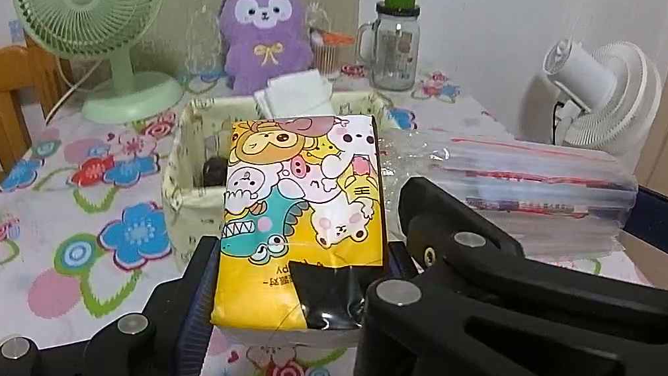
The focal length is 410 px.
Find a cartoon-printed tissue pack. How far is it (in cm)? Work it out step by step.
Pixel: (302, 202)
Edge pixels: (223, 219), (385, 228)
Apparent size = sqrt((385 - 223)**2 + (228 - 219)**2) = 162 px
Actual size ~ 4.6 cm
Depth = focal length * actual size / apparent size = 410 * 4.6 / 162 = 11.6 cm
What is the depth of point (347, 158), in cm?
12.5
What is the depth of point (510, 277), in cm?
6.4
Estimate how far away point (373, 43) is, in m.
0.64
